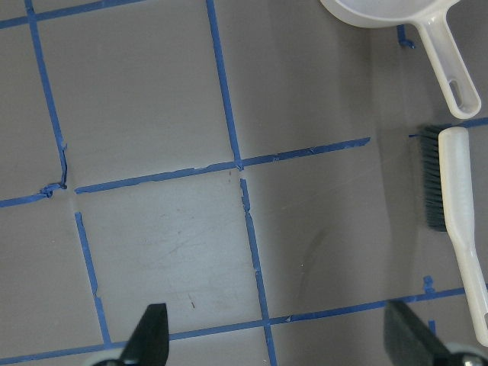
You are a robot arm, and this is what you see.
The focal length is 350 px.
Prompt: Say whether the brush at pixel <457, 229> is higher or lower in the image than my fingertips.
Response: Higher

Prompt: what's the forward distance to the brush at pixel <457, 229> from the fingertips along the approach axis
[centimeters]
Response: Approx. 29.7 cm

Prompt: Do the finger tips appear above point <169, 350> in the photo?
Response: Yes

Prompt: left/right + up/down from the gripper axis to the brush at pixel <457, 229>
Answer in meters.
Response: 0.264 m to the right, 0.034 m down

